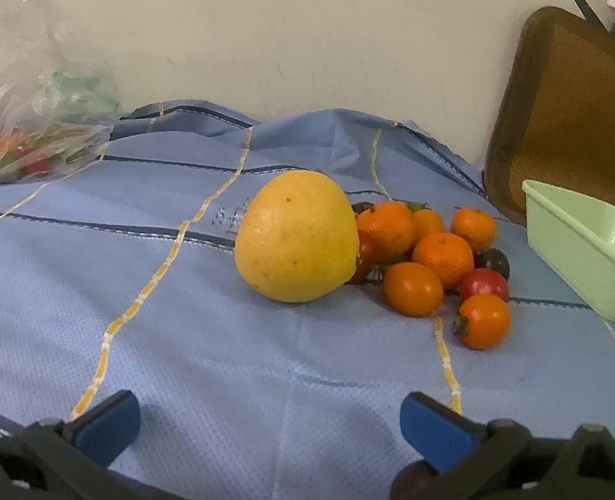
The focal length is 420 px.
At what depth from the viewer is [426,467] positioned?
0.12 metres

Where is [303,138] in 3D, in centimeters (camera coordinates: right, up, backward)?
(-0.3, 12.2, -44.4)

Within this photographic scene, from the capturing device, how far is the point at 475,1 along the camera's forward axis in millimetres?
408

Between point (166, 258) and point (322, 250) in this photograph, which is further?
point (166, 258)

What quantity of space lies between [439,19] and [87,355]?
0.49 metres

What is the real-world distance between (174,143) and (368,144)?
0.22m

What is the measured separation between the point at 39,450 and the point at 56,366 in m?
0.10

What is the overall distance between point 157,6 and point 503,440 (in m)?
0.51

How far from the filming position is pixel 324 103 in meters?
0.48

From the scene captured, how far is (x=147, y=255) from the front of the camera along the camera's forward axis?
0.788 ft

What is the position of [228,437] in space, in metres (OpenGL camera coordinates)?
(-0.029, -0.068, -0.140)

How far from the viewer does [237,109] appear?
47.6 centimetres

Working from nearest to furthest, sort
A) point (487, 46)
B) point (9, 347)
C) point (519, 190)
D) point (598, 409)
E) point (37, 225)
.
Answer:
point (9, 347)
point (598, 409)
point (37, 225)
point (487, 46)
point (519, 190)

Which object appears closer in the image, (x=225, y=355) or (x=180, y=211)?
(x=225, y=355)

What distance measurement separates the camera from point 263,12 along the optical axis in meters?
0.42

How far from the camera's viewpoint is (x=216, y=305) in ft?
0.69

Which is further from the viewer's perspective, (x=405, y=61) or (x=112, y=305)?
(x=405, y=61)

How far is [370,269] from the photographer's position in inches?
9.79

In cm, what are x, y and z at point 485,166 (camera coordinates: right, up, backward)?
(23.2, 11.2, -50.1)

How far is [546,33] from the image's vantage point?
395mm

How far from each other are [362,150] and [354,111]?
0.06 meters

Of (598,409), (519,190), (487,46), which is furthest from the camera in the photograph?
(519,190)

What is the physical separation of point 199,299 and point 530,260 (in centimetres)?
27.8
